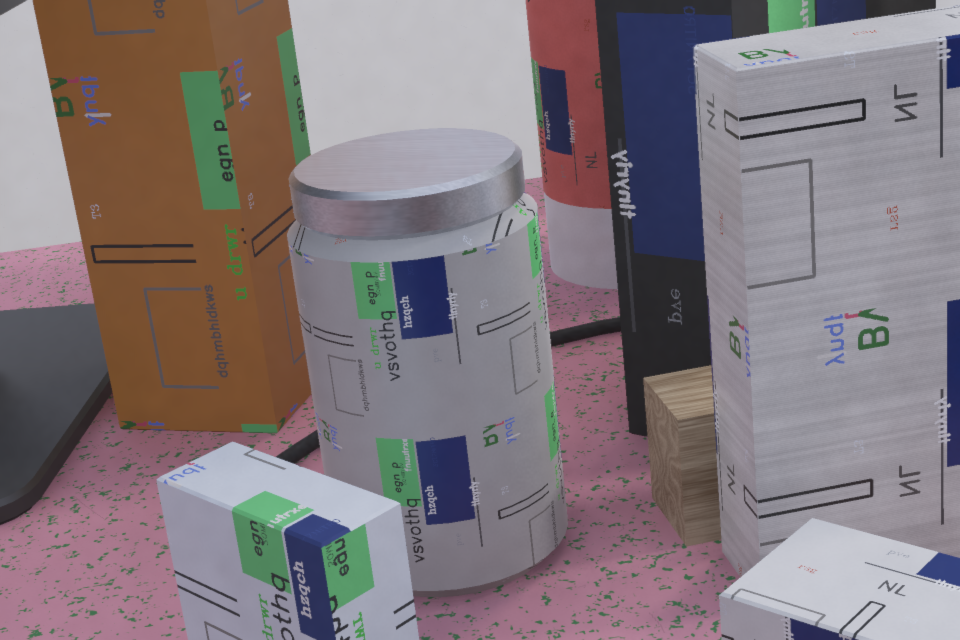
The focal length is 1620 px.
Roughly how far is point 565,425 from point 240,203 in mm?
152

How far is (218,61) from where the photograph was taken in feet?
1.969

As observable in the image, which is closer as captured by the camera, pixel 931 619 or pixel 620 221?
pixel 931 619

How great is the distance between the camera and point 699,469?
20.72 inches

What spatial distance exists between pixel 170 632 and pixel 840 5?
1.076 ft

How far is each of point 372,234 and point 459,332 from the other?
39 mm

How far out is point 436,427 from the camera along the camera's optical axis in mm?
493

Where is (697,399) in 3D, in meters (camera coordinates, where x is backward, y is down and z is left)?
(-0.531, 0.026, -0.071)

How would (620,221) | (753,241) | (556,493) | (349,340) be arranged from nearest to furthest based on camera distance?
(753,241) < (349,340) < (556,493) < (620,221)

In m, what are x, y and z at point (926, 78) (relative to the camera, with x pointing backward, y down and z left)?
(-0.446, -0.067, -0.123)

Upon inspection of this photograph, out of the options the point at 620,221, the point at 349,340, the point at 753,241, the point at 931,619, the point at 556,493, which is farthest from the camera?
the point at 620,221

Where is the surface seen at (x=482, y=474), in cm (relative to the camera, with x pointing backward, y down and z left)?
(-50.2, 4.8, -0.1)

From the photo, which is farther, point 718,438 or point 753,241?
point 718,438

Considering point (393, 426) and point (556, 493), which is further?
point (556, 493)

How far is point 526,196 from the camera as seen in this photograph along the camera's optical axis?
51.0 centimetres

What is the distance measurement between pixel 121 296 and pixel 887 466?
12.45 inches

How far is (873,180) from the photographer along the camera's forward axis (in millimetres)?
453

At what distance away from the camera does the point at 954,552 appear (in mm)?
501

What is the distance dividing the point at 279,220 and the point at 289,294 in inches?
1.24

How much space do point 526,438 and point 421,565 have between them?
5.2cm

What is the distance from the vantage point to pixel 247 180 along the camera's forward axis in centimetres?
62.4

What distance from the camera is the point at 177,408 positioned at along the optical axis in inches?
26.05

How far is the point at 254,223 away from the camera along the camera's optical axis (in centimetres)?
63.1
